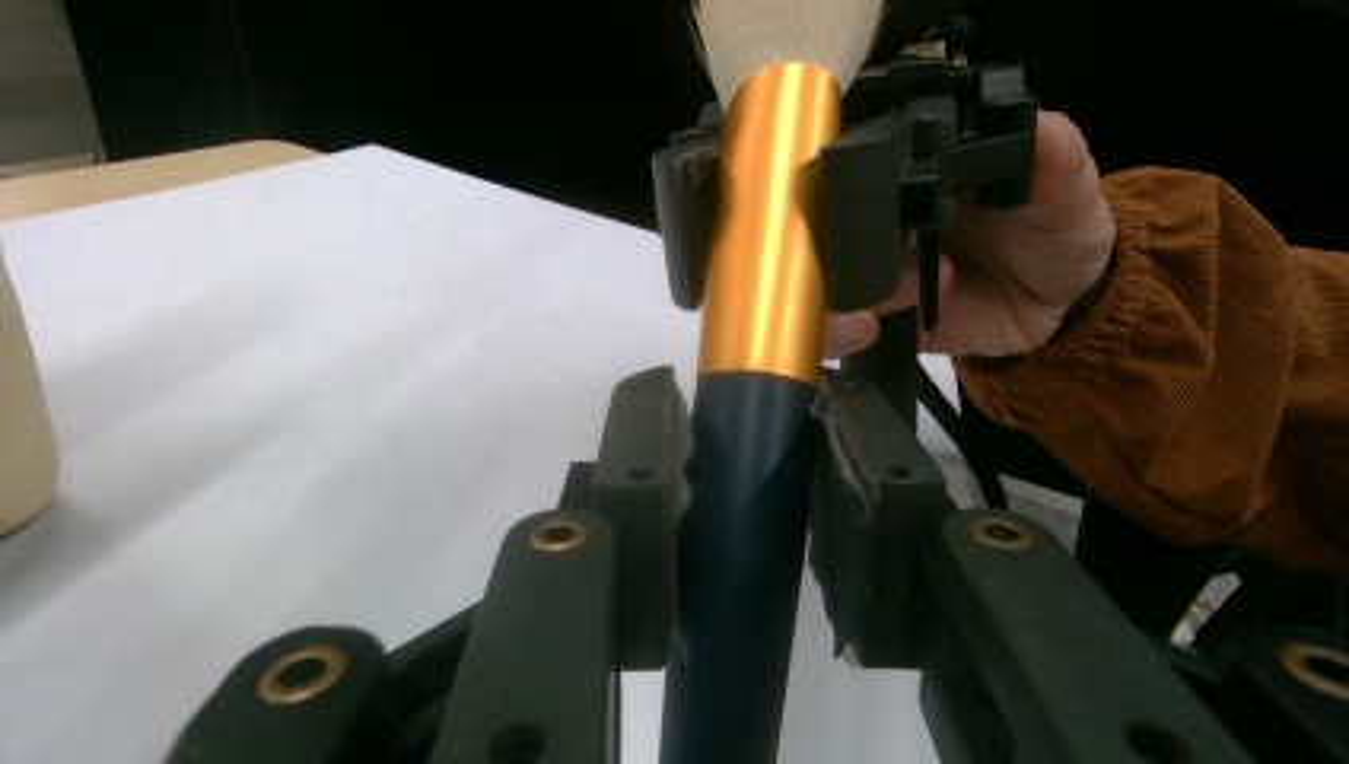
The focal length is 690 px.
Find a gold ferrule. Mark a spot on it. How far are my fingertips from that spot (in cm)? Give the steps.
Where the fingertips would meet: at (734, 428), depth ≈ 11.4 cm
Gold ferrule: at (765, 278), depth ≈ 8.5 cm
Ahead = object depth - fingertip depth = 8.5 - 11.4 = -2.9 cm
Right of the fingertips ≈ 0.1 cm
Down from the fingertips ≈ -2.0 cm
Total distance = sqrt(ahead^2 + right^2 + down^2) = sqrt((-2.9)^2 + 0.1^2 + (-2.0)^2) = 3.5 cm
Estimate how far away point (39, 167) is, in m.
1.35
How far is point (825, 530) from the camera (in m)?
0.08
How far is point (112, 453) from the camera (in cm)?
23.2
